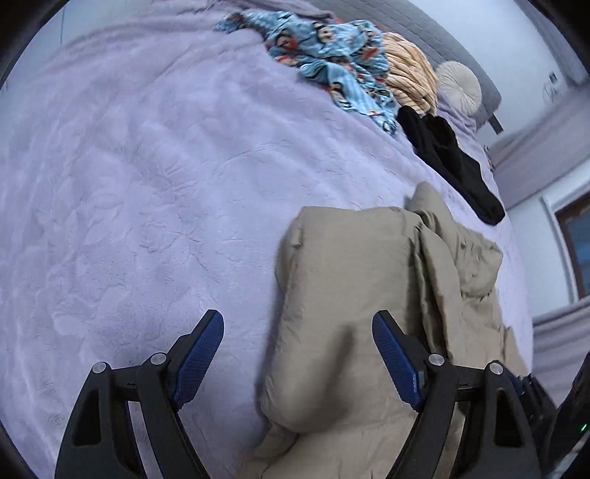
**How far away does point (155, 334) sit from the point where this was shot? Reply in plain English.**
Point (155, 334) sits about 12.5 cm away.

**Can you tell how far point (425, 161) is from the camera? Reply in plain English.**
I'd say 41.1 cm.

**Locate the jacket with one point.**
(354, 280)

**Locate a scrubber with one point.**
I can't find the scrubber in this picture.

